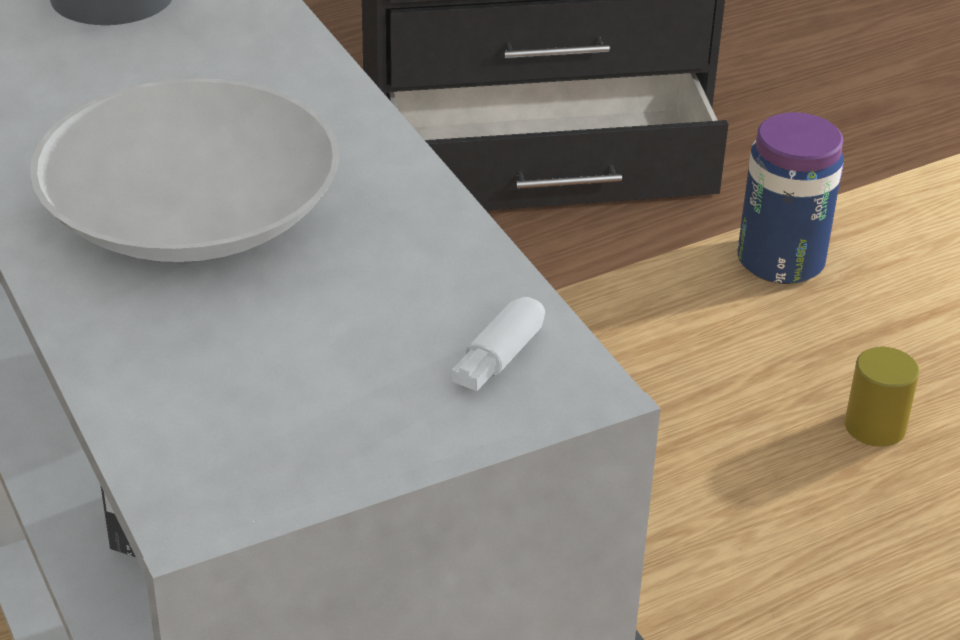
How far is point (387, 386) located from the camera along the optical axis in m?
0.737

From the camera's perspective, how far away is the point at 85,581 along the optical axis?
37.31 inches

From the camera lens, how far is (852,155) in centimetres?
299.2

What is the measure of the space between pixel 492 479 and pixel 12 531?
654mm

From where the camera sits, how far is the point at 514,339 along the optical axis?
0.744 meters

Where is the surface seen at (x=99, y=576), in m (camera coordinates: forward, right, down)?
(0.951, -0.199, 0.134)

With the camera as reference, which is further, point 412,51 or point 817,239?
point 412,51

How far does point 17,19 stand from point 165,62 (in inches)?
3.68

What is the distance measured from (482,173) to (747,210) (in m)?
1.280

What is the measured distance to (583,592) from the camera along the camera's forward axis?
777 millimetres

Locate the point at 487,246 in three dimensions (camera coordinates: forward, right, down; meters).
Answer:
(0.813, 0.003, -0.033)

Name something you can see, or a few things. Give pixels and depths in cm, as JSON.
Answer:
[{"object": "cylinder", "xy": [881, 396], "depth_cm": 135.4}]

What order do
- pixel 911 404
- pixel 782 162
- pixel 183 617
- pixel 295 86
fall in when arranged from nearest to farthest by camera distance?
1. pixel 183 617
2. pixel 295 86
3. pixel 911 404
4. pixel 782 162

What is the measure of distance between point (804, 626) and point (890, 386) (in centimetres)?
20.8

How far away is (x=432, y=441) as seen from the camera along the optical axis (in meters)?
0.712

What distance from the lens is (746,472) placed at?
136.0cm

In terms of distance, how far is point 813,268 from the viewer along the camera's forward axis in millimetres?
1534

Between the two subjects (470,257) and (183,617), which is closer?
(183,617)
